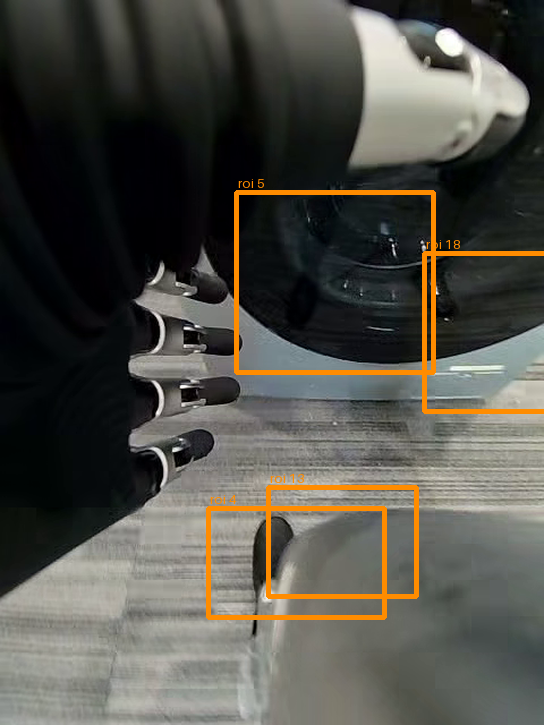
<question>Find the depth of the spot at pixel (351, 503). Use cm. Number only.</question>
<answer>60.9</answer>
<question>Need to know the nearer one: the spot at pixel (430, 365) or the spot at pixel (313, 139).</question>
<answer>spot at pixel (313, 139)</answer>
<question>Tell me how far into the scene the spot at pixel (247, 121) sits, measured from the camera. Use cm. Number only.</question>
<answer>6.0</answer>
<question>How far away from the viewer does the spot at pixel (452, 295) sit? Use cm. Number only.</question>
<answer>44.8</answer>
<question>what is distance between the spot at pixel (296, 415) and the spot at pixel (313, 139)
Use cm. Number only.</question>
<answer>63.1</answer>
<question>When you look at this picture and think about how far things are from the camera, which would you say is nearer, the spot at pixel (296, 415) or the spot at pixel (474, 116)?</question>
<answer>spot at pixel (474, 116)</answer>
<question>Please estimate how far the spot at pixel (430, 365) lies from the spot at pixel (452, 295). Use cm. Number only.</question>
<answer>15.8</answer>
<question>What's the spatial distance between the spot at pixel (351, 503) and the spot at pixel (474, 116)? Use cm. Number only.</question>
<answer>60.3</answer>
